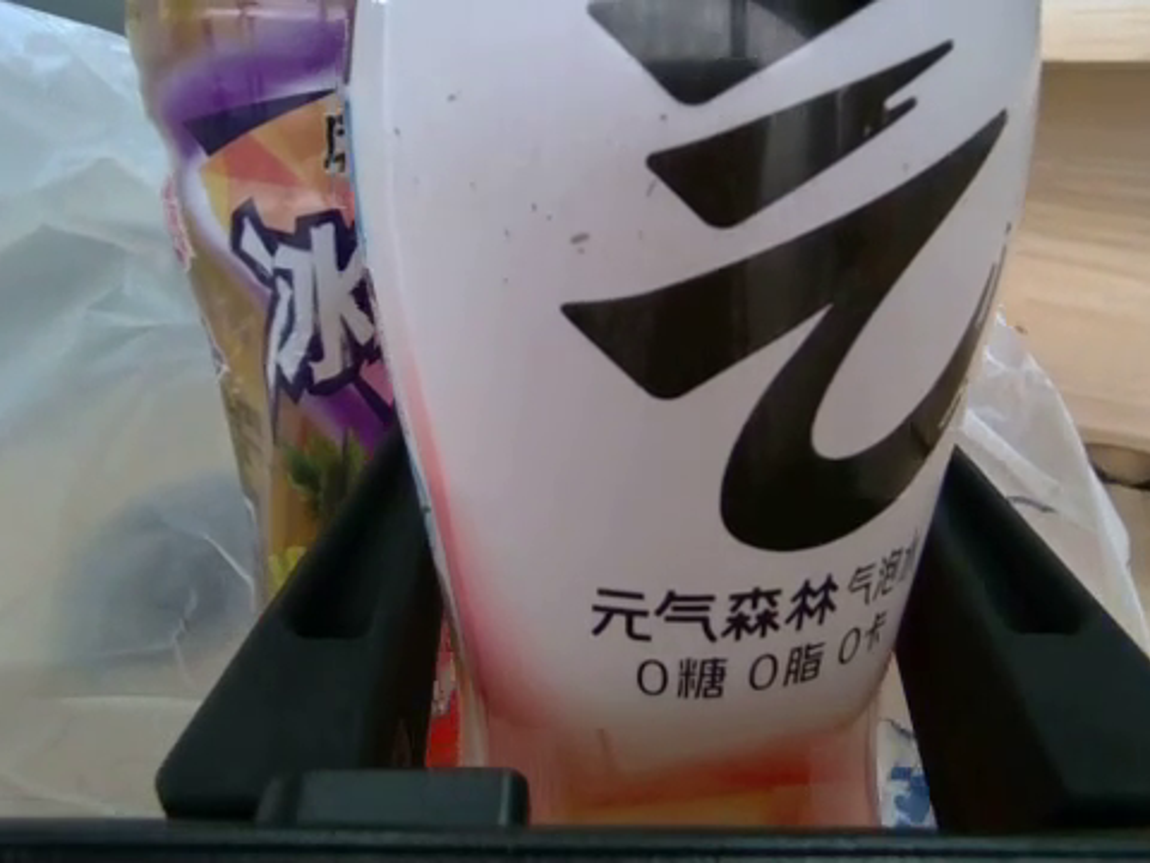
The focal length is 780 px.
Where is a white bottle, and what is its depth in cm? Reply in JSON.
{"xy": [691, 188], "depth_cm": 5.8}
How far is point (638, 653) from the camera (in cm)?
7.8
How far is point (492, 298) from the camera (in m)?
0.064
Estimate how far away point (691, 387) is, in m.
0.066
